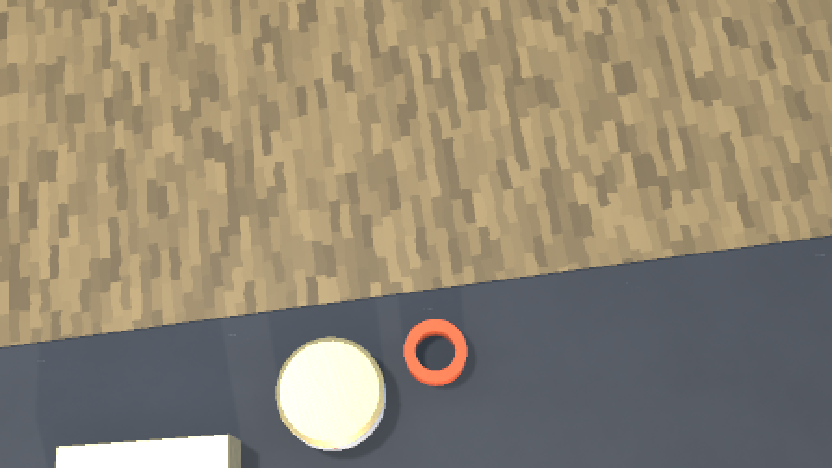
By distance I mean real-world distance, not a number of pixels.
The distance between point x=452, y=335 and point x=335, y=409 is 11 cm.
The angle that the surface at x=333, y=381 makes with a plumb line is 90°.
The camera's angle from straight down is 17°.
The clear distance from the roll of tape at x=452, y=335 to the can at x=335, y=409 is 2 cm.
